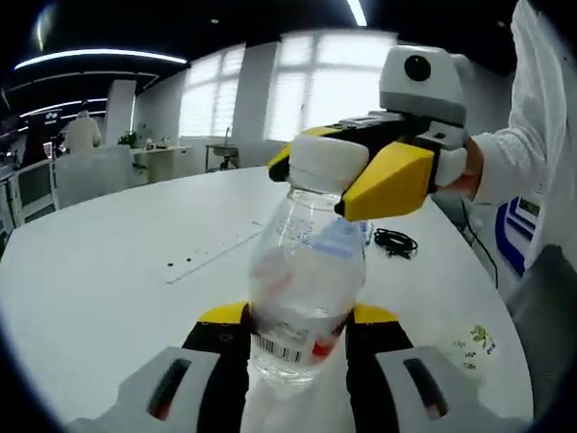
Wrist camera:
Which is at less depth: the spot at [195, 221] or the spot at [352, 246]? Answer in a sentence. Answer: That would be the spot at [352, 246].
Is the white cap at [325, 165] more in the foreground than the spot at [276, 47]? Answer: yep
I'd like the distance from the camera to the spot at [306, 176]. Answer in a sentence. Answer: That's 3.0 in.
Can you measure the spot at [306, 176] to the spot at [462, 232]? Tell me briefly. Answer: Best guess: 83.1 in.
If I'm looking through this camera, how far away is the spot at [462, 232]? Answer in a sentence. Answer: The camera is 55.1 in from the spot at [462, 232].
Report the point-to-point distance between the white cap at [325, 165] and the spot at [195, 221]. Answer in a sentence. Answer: The distance is about 17.2 in.
